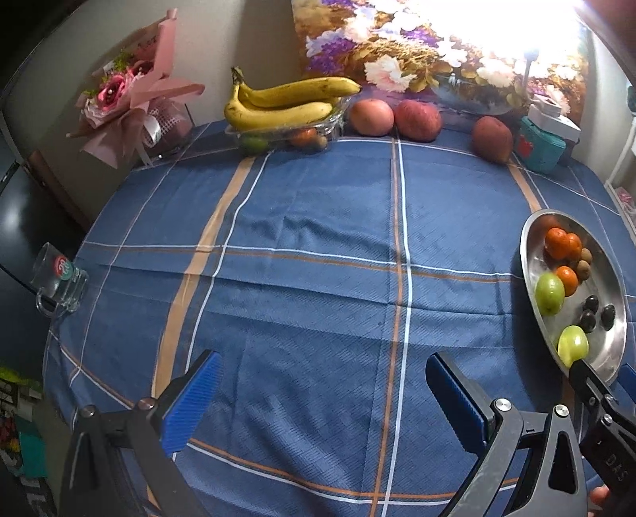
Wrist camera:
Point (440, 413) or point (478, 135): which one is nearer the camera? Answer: Point (440, 413) is in front.
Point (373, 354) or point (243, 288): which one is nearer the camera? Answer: Point (373, 354) is in front.
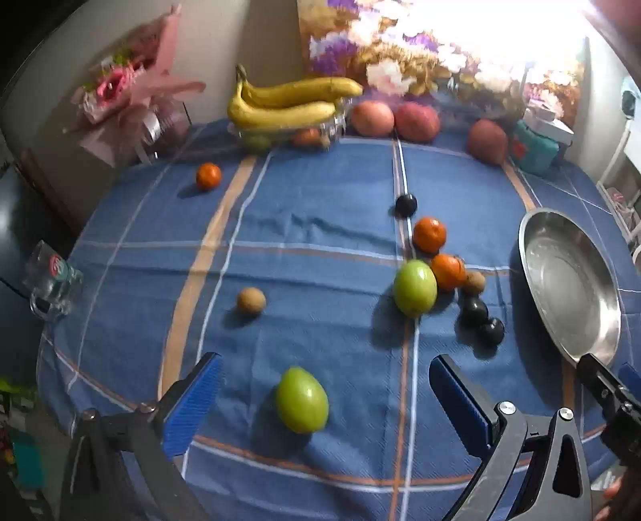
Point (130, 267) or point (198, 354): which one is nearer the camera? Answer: Point (198, 354) is in front.
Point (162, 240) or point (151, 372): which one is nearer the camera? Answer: Point (151, 372) is in front.
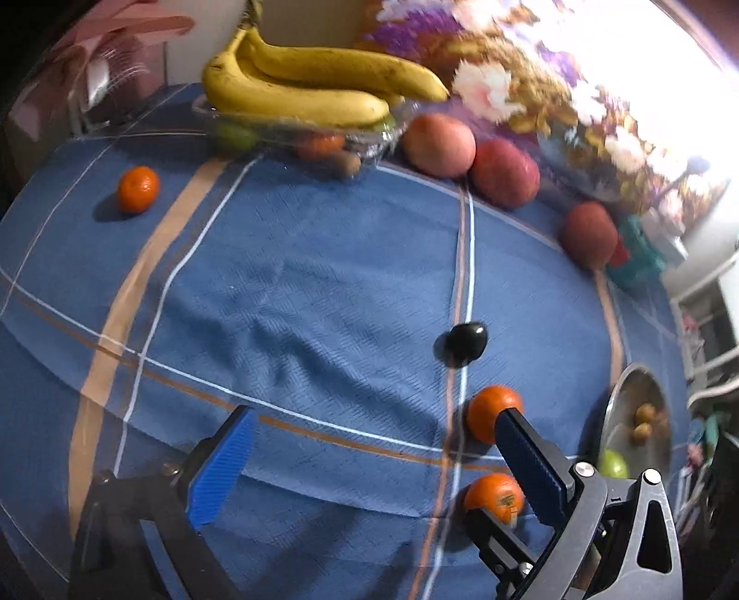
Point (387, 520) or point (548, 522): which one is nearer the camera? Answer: Point (548, 522) is in front.
